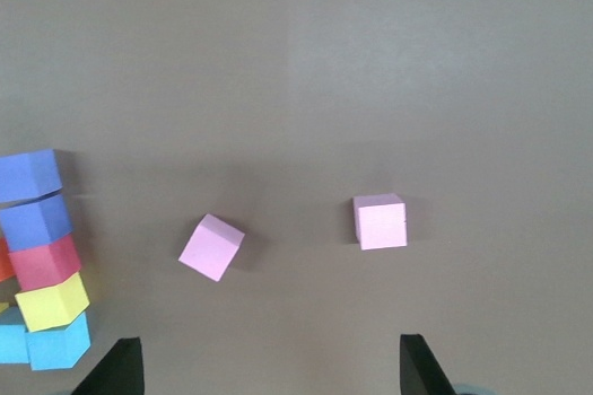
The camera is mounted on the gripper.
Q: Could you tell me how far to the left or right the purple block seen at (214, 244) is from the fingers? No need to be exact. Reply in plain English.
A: My estimate is 10cm to the left.
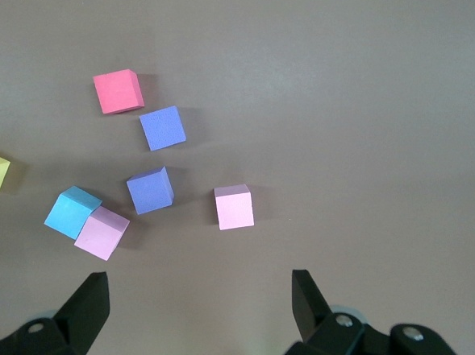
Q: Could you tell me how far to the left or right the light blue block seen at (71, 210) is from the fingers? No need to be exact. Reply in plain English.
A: My estimate is 24cm to the left.
